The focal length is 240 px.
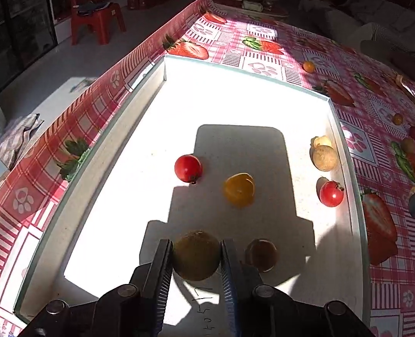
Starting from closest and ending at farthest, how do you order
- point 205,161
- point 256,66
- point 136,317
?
point 136,317, point 205,161, point 256,66

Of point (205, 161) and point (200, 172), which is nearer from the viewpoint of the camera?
point (200, 172)

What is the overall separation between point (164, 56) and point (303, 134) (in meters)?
0.183

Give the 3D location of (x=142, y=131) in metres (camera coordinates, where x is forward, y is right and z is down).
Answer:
(0.219, -0.062, -0.037)

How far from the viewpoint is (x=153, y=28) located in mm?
1950

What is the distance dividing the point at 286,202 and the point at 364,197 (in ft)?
0.333

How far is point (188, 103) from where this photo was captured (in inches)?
10.01

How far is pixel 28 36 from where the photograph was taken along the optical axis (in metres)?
1.201

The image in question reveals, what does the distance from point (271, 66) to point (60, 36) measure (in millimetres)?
2068

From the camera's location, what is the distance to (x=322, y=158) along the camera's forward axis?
8.13 inches

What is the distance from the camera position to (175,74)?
27.5cm

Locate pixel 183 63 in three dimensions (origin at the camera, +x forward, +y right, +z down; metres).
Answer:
(0.262, -0.027, -0.126)

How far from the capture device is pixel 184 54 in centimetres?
33.9

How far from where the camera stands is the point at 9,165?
81.3 cm

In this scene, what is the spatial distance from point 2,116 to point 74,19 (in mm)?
1118

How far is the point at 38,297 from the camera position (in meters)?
0.103

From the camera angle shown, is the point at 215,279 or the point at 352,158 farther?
the point at 352,158
